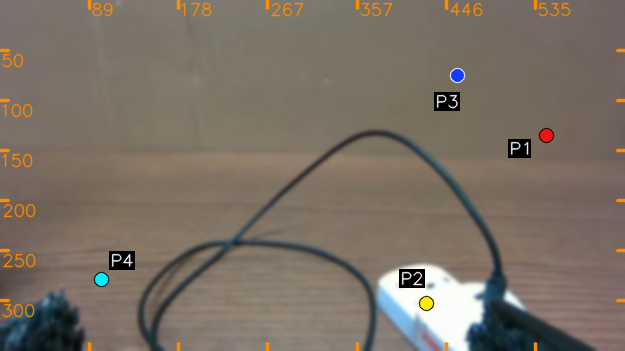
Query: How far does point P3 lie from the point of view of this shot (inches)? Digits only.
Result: 23.1
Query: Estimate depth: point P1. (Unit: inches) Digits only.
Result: 24.7
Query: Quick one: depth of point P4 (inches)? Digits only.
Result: 14.4
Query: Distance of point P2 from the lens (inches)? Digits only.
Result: 11.3
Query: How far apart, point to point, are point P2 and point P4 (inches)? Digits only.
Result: 11.2
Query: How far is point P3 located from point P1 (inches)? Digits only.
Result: 6.6
